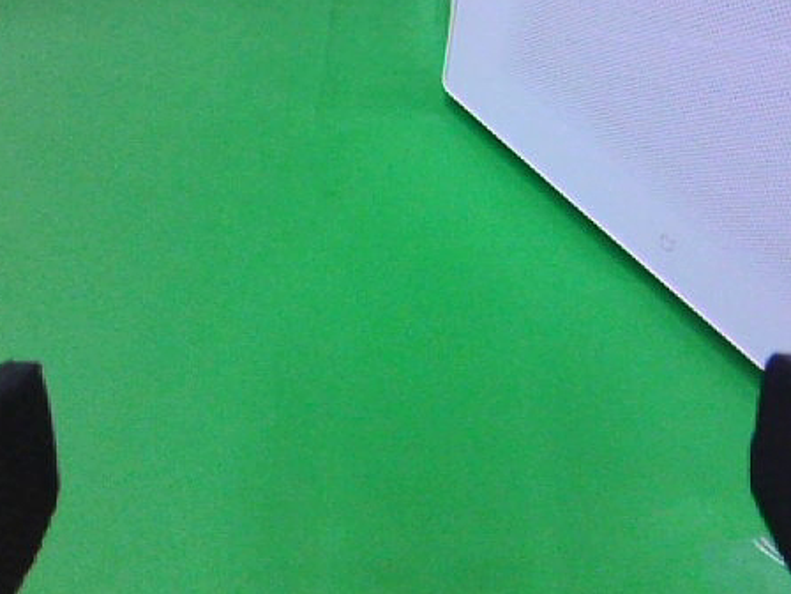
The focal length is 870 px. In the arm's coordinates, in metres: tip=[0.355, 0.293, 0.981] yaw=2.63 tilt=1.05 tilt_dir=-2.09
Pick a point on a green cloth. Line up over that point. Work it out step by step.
Green cloth: at (382, 411)
Where the gripper would land: below the image
Offset right in the image ≈ -0.004 m
Offset up in the image ≈ 0.127 m
Image right, in the arm's axes = (cos(yaw), sin(yaw)) = (cos(2.63), sin(2.63)) = (-0.872, 0.490)
Image up, in the arm's axes = (-sin(yaw), cos(yaw)) = (-0.490, -0.872)
Move = offset right × image right + offset up × image up = -0.004 × (-0.872, 0.490) + 0.127 × (-0.490, -0.872) = (-0.059, -0.113) m
Goal = tip + move = (0.355, 0.293) + (-0.059, -0.113) = (0.296, 0.180) m
Length of the move = √((-0.059)² + (-0.113)²) = 0.127 m
Lined up to begin with (within 0.02 m)? 0.127 ≥ 0.02, so no
